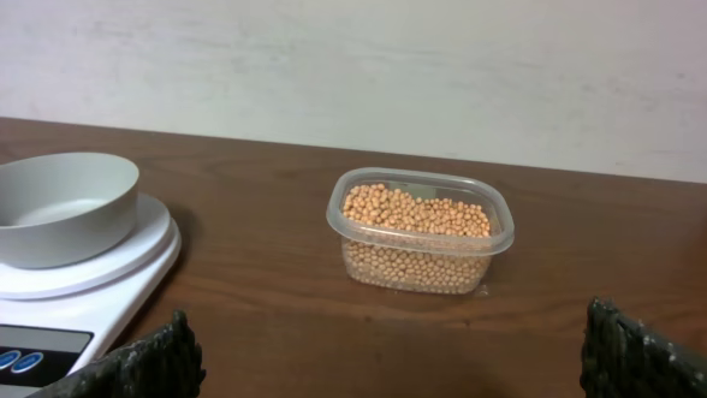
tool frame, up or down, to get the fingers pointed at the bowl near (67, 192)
In the gripper's own frame, the vertical direction toward the bowl near (67, 192) is down.

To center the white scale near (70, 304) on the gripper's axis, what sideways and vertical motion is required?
Shift 224 mm to the left and 105 mm down.

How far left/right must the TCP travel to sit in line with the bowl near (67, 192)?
Estimate: 279 mm to the left.

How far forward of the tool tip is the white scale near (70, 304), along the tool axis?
Roughly 150 mm ahead of the tips.

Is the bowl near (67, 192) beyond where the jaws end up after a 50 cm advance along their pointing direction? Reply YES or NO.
NO

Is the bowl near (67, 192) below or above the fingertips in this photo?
The bowl near (67, 192) appears above the fingertips in the photo.

